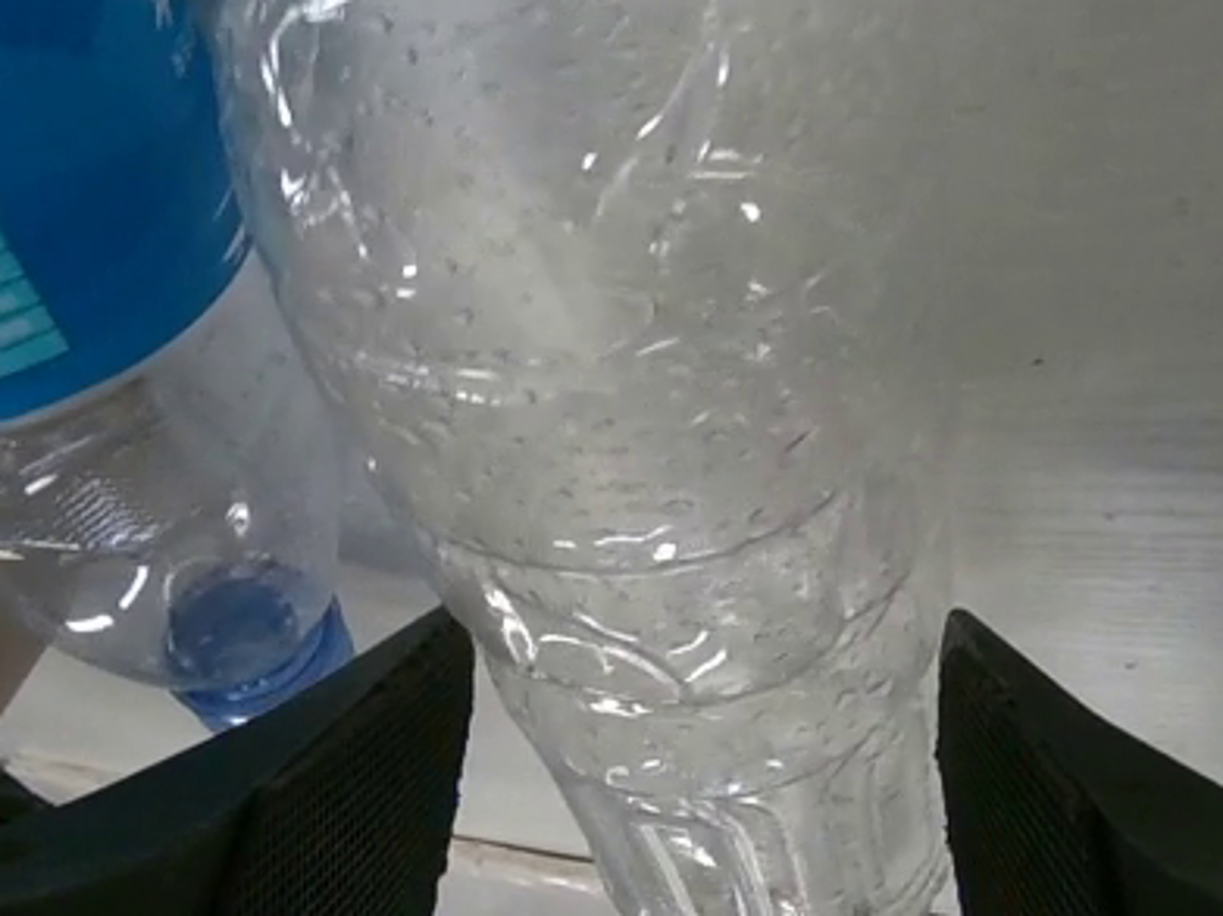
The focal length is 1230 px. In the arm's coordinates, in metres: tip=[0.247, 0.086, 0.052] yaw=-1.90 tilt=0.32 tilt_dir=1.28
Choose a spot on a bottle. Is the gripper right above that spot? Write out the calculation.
Bottle: pixel (561, 39)
Where the gripper would land: (810, 381)
Offset right in the picture ≈ -0.014 m
Offset up in the picture ≈ 0.070 m
Picture right, in the arm's axes = (cos(yaw), sin(yaw)) = (cos(-1.90), sin(-1.90)) = (-0.323, -0.946)
Picture up, in the arm's axes = (-sin(yaw), cos(yaw)) = (0.946, -0.323)
Move = offset right · picture right + offset up · picture up = -0.014 · (-0.323, -0.946) + 0.070 · (0.946, -0.323) = (0.071, -0.009) m
Goal = tip + move = (0.247, 0.086) + (0.071, -0.009) = (0.318, 0.077) m
Distance to move = √(0.071² + (-0.009)²) = 0.072 m
Lined up (within 0.02 m)? 0.072 ≥ 0.02, so no
